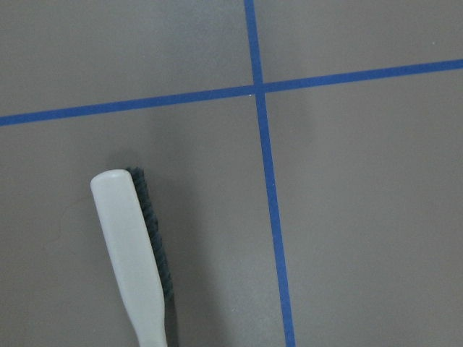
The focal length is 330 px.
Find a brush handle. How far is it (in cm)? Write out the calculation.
Position in the image: (113, 189)
Opposite edges: (112, 265), (152, 254)
Apparent size = √((152 - 112)² + (265 - 254)²) = 41 px
True size ≈ 3.8 cm
Distance = focal length · true size / apparent size = 330 · 3.8 / 41 = 30.6 cm
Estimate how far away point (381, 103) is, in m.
0.347
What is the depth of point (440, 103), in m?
0.346
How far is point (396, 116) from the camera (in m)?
0.347
